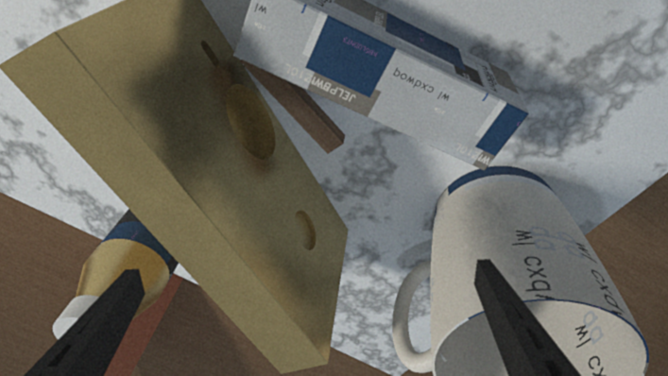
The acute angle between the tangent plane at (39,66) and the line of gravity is 90°.
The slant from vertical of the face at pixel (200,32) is 0°.
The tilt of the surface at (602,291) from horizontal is 89°.
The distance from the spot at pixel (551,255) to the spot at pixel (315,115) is 14 cm.
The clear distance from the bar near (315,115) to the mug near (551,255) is 7 cm.
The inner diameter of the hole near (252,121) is 4 cm.
